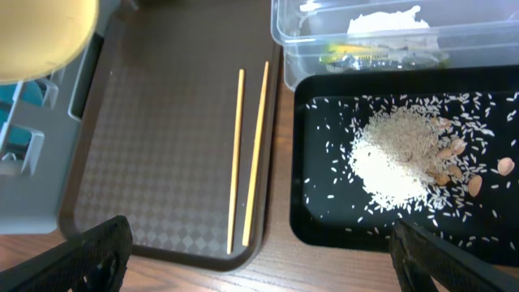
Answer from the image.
Query: What's the approach distance from the fingertips to the dark brown plastic serving tray seen at column 150, row 175? Answer in a sentence.
Result: For the fingertips to be even with the dark brown plastic serving tray seen at column 150, row 175, the arm must advance 24.1 centimeters.
Query: From the wrist camera view, how far is the shallow black rectangular tray seen at column 323, row 216 from the fingertips? Answer in a sentence.
Result: Measured from the fingertips, the shallow black rectangular tray seen at column 323, row 216 is 22.1 centimeters away.
Query: Is the dark brown plastic serving tray seen at column 150, row 175 rightward of where the gripper currently is?
Result: Nope.
Query: In the direction the gripper is pointing, how far off is the thin wooden chopstick seen at column 251, row 195? Answer in a sentence.
Result: Only counting the approach direction, the thin wooden chopstick seen at column 251, row 195 is forward of the fingertip plane by 19.3 centimeters.
Query: distance left right from fingers to the thin wooden chopstick seen at column 251, row 195? Answer in a sentence.
Result: In the left-right direction, the thin wooden chopstick seen at column 251, row 195 is displaced from the claw by 0.8 centimeters to the left.
